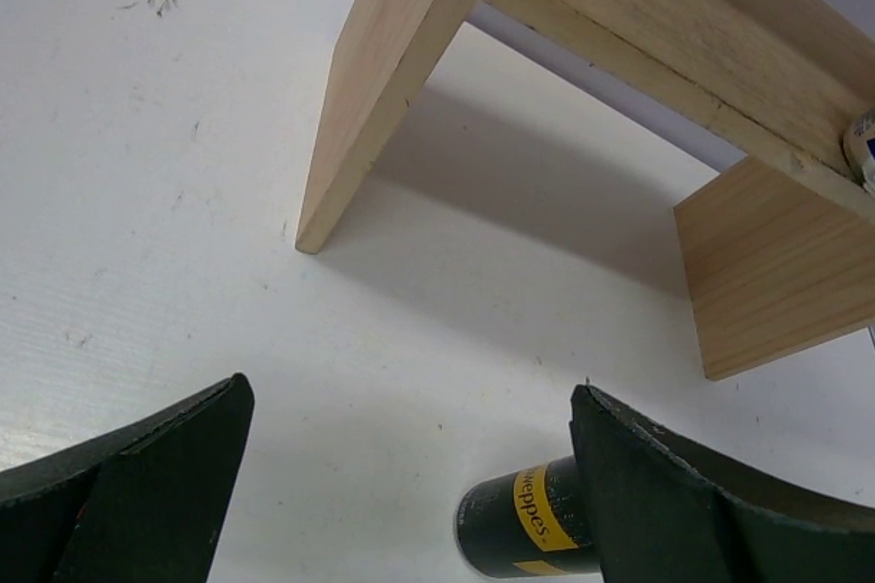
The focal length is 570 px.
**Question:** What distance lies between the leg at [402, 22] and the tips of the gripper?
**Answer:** The distance from the fingertips to the leg at [402, 22] is 18.2 cm.

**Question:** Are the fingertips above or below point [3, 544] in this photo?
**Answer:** The fingertips appear above point [3, 544] in the photo.

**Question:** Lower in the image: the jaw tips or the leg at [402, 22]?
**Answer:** The jaw tips are lower in the image.

